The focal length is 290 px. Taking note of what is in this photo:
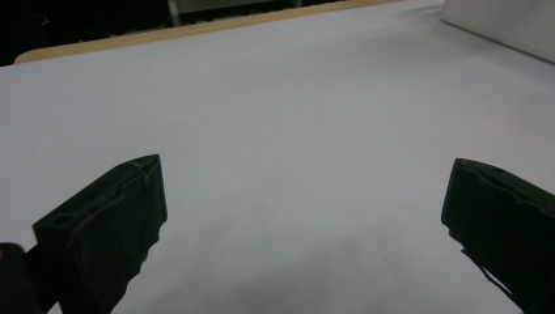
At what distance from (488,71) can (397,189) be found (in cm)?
23.1

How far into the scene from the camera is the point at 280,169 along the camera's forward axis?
0.207 meters

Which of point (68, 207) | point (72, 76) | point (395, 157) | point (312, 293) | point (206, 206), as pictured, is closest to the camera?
point (68, 207)

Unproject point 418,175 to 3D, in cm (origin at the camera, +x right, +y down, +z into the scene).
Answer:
(10.1, 1.3, 20.4)

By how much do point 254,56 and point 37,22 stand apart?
135.8 centimetres

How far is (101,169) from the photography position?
204 millimetres

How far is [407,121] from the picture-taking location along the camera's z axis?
0.250 metres

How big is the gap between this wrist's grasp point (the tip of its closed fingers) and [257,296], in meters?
0.073

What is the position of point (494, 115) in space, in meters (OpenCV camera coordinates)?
(0.197, -0.038, 0.257)

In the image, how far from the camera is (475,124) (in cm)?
24.6

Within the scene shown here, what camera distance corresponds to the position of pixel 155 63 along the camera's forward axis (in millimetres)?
323

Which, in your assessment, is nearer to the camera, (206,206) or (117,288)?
(117,288)

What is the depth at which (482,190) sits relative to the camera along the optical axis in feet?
0.249

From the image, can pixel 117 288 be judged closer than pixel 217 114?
Yes

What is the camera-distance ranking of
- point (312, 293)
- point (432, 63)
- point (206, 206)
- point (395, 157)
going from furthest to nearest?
point (432, 63) → point (395, 157) → point (206, 206) → point (312, 293)

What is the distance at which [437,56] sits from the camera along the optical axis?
34.1 cm

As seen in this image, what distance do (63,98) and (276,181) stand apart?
0.228 m

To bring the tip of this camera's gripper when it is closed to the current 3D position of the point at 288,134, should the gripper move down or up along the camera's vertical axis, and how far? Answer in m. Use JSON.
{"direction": "up", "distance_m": 0.027}

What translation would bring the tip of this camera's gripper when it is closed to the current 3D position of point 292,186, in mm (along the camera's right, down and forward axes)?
(1, 12, 82)

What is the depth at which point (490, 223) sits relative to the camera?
0.245ft

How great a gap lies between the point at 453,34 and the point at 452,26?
1.23 inches

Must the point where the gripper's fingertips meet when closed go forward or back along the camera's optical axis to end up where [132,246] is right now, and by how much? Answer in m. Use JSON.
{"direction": "back", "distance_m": 0.043}

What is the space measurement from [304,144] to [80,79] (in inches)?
9.82

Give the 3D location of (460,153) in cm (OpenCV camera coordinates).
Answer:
(14.2, -0.3, 22.0)

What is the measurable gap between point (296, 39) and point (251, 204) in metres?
0.270

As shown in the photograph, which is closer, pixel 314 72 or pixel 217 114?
pixel 217 114

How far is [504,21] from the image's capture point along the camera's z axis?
353mm
